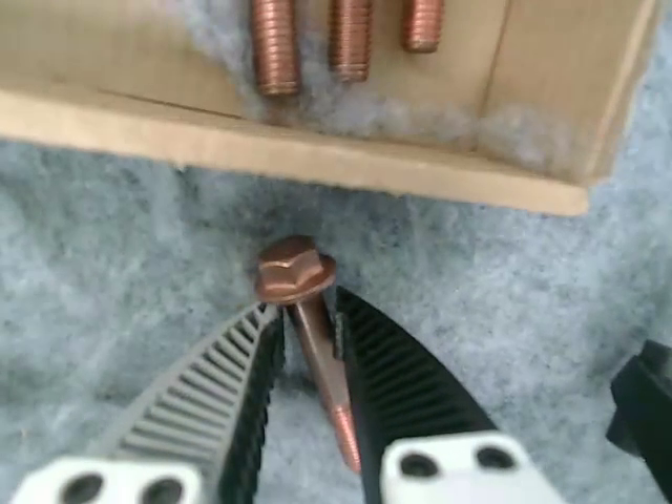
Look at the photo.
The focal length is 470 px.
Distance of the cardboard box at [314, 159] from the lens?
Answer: 7.6 cm
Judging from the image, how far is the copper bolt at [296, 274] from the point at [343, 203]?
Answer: 2.7 cm
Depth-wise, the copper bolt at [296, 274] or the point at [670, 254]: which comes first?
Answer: the copper bolt at [296, 274]
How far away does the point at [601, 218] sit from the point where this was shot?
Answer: 14.3 cm
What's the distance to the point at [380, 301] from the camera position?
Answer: 13.4 cm
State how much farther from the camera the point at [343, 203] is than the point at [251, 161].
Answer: 4.9 cm
